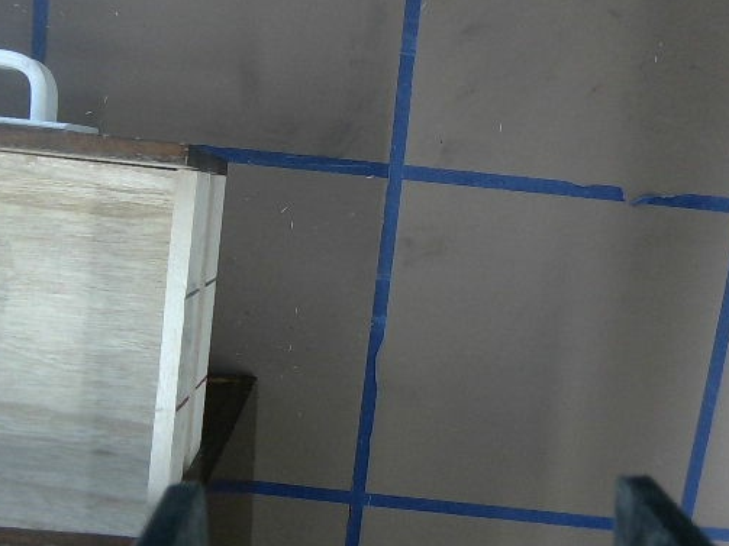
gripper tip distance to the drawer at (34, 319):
0.258 m
